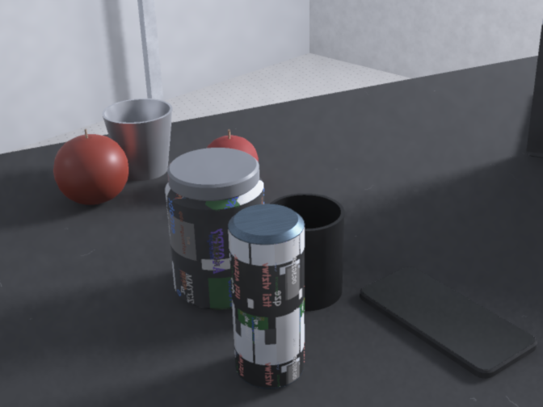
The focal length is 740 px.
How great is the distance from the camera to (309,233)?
608mm

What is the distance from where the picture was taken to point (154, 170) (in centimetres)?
87.8

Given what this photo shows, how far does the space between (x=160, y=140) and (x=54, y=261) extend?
208 mm

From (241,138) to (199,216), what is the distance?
258mm

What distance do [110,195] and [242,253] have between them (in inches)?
13.55

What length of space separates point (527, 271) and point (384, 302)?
15.0 cm

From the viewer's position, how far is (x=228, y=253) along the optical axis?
0.61 meters

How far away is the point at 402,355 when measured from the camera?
1.937 feet

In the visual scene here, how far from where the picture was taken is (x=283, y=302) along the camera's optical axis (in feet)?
1.70

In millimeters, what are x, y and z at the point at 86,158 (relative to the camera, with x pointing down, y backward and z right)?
(-48, -782, -198)

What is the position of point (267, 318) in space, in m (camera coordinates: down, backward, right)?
(0.081, -0.522, -0.003)

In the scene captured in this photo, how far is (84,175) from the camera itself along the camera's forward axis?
781 mm

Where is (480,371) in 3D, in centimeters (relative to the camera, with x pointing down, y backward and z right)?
(12.6, -56.3, 15.6)

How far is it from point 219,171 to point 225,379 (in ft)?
0.55

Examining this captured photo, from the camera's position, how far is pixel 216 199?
59.4 centimetres

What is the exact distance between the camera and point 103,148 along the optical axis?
79.3 centimetres

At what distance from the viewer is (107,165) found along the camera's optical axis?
789 millimetres

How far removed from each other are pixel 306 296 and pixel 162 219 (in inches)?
8.88
